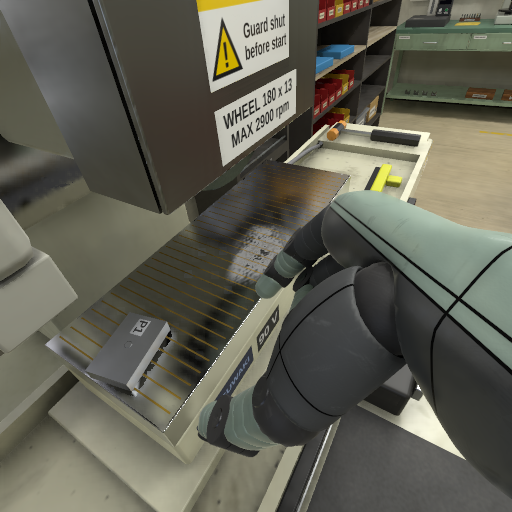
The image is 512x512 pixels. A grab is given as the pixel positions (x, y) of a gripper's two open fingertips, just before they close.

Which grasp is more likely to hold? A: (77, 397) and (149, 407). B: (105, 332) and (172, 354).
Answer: B

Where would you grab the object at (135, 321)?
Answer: [[102, 342], [163, 360]]

